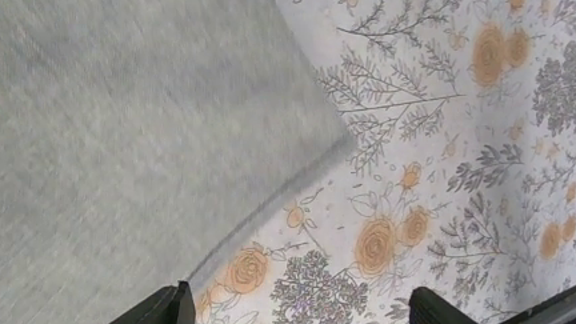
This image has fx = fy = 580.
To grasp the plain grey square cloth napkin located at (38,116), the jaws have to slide left.
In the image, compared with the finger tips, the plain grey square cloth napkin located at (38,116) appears higher.
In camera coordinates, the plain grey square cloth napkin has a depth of 0.230m.
